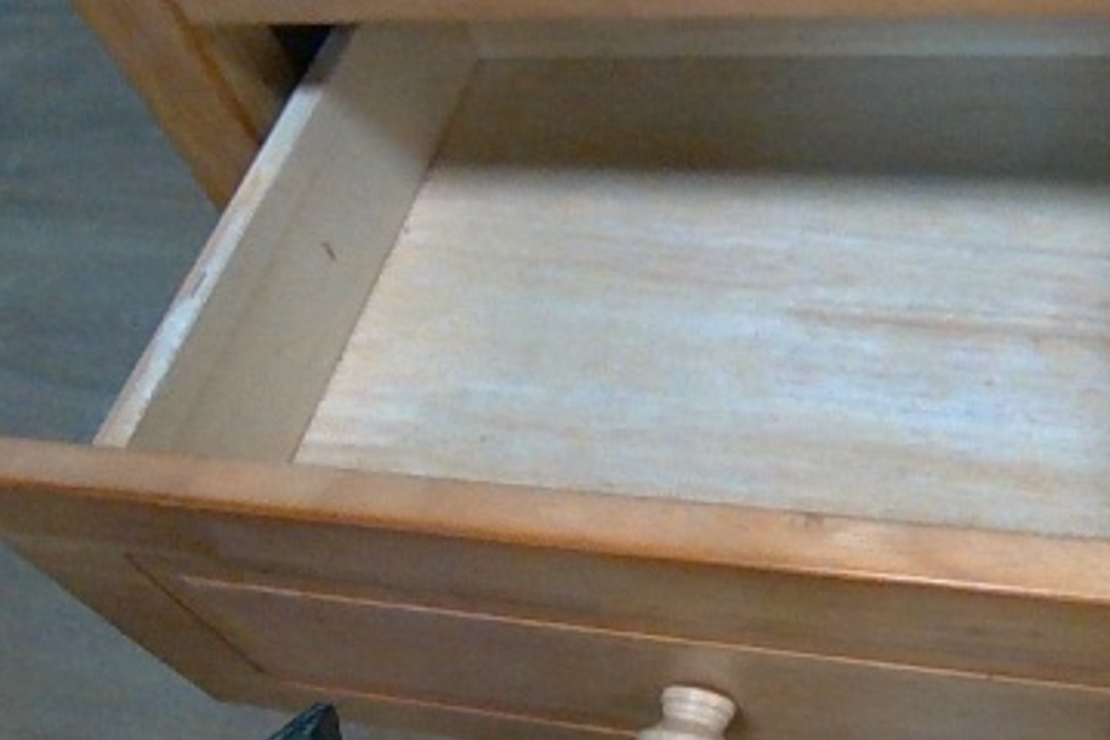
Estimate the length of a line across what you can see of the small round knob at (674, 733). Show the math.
Physical span ≈ 1.9 cm
Opposite edges: (642, 733), (719, 733)
Apparent span = 719 − 642 = 77 px
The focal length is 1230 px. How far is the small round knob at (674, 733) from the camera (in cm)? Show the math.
Distance = focal length × physical span / apparent span = 1230 × 1.9 / 77 = 30.4 cm
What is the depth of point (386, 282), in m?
0.46
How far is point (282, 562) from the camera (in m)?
0.29
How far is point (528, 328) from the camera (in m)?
0.43
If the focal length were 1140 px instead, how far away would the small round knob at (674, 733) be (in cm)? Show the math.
Distance = focal length × physical span / apparent span = 1140 × 1.9 / 77 = 28.1 cm
